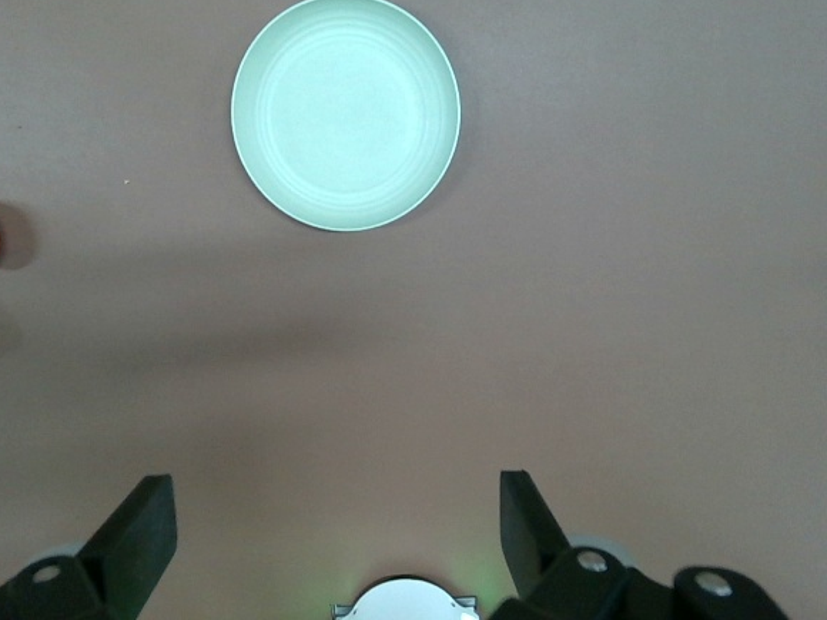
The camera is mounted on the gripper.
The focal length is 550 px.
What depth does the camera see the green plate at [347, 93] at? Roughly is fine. 55 centimeters
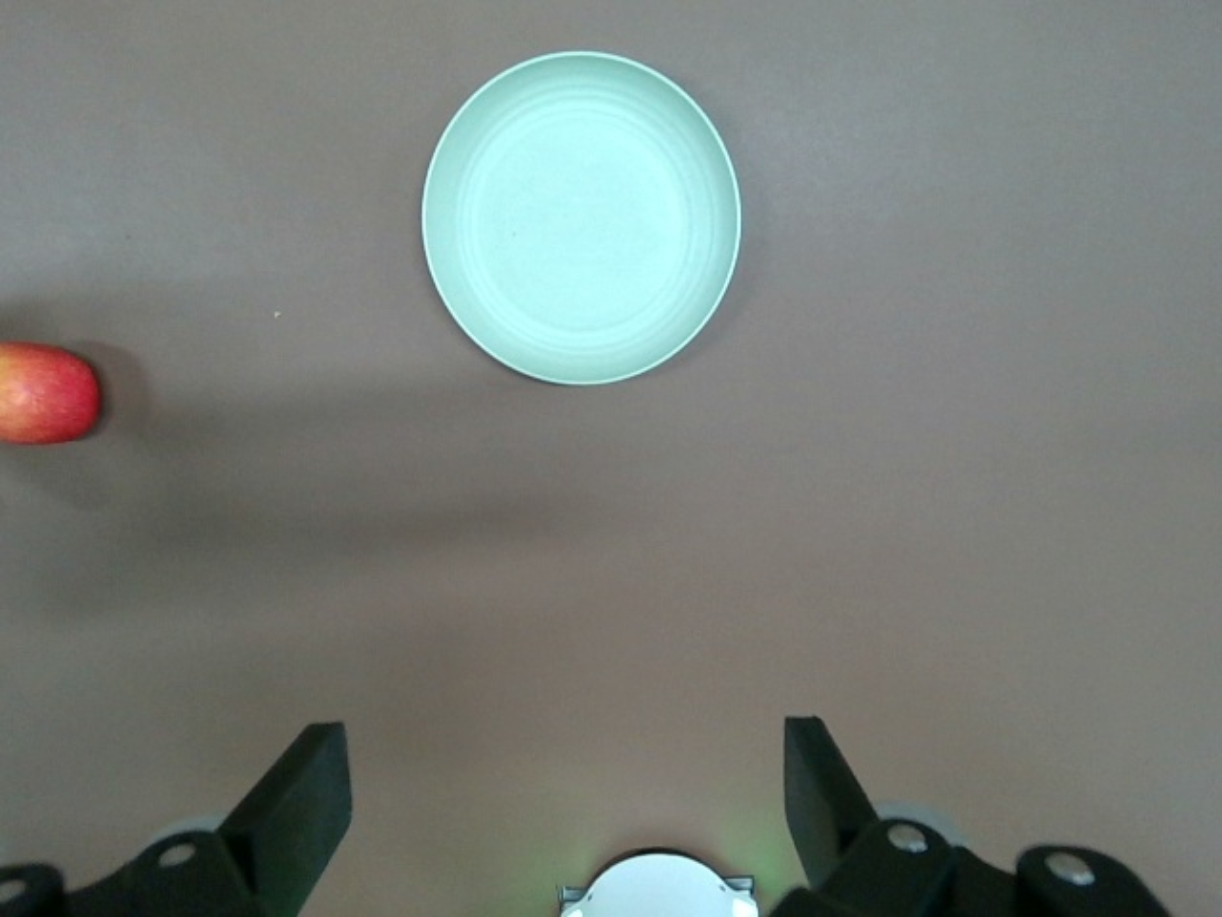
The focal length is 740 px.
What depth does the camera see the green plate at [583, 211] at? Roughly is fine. 54 centimeters
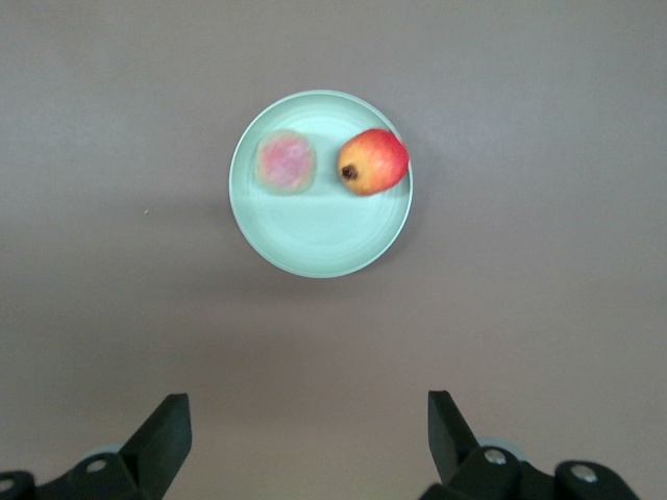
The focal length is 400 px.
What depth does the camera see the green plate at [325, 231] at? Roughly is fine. 52 centimeters
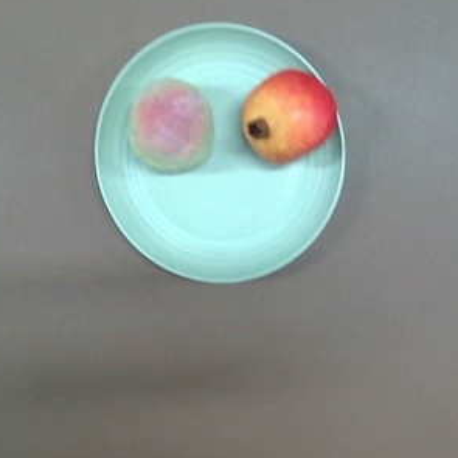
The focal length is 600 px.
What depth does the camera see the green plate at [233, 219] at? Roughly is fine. 57 centimeters
